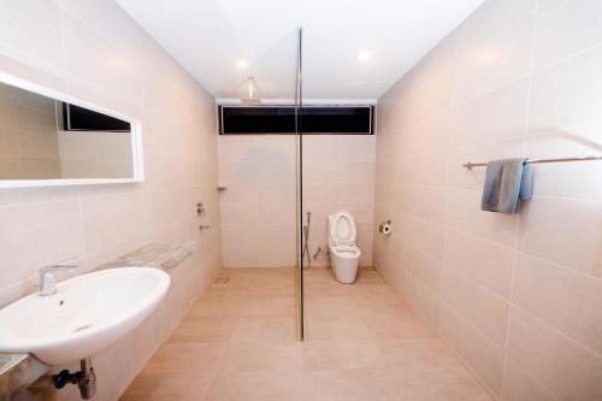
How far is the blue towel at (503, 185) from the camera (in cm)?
124.5
